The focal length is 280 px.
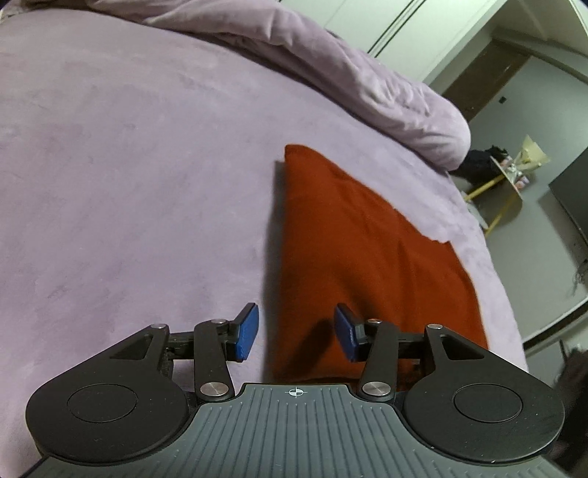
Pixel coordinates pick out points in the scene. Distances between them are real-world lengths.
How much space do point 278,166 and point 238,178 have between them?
0.231ft

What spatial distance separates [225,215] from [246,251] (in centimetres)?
4.1

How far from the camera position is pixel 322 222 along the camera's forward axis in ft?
0.756

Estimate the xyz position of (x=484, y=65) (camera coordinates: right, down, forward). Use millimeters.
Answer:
(2511, -2349, 2389)

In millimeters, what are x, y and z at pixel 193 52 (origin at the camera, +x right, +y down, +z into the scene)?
(-208, -394, 440)

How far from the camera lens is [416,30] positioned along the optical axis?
54.66 inches

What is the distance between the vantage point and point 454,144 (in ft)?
2.435

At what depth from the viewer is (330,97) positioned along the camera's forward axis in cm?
66.6

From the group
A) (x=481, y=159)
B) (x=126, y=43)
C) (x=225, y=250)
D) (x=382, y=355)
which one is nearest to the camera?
(x=382, y=355)

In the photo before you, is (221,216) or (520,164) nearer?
(221,216)

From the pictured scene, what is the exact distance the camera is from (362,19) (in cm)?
140.3

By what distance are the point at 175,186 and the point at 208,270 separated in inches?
3.49

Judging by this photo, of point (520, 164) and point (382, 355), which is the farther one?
point (520, 164)

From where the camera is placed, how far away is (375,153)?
555mm

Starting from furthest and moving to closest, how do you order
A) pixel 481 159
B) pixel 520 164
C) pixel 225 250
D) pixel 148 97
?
pixel 481 159
pixel 520 164
pixel 148 97
pixel 225 250

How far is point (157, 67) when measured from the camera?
1.115 feet

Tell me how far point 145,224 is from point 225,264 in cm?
7.2

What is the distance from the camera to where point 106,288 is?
0.148 meters

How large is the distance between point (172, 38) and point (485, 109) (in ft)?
10.641

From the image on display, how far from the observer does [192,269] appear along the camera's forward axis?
193 millimetres

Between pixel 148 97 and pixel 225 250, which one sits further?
pixel 148 97

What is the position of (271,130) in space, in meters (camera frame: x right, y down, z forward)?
(-0.033, -0.166, 0.380)

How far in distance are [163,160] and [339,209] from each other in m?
0.176
